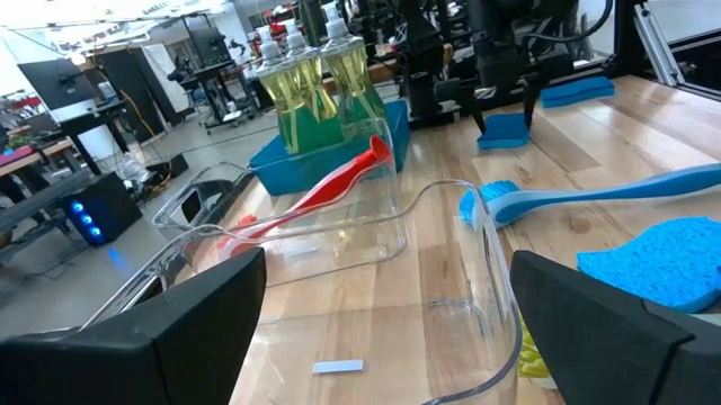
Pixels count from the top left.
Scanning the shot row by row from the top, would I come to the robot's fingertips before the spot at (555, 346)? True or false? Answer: True.
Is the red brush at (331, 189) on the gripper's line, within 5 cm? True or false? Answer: false
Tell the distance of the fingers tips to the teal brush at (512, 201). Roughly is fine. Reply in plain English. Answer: 29 cm away.
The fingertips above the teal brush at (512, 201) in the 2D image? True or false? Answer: False.
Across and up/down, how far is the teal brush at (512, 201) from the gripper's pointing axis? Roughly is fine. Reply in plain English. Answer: The sideways and vertical offset from the gripper's axis to the teal brush at (512, 201) is 14 cm to the right and 7 cm down.
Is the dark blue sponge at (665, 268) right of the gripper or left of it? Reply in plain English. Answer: Going by the photo, right.
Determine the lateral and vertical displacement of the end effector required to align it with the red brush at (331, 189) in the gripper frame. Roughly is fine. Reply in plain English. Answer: The sideways and vertical offset from the gripper's axis to the red brush at (331, 189) is 4 cm to the left and 5 cm down.
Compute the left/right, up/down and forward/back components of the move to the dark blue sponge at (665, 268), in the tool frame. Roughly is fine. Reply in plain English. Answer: It's 20 cm to the right, 7 cm down and 13 cm forward.
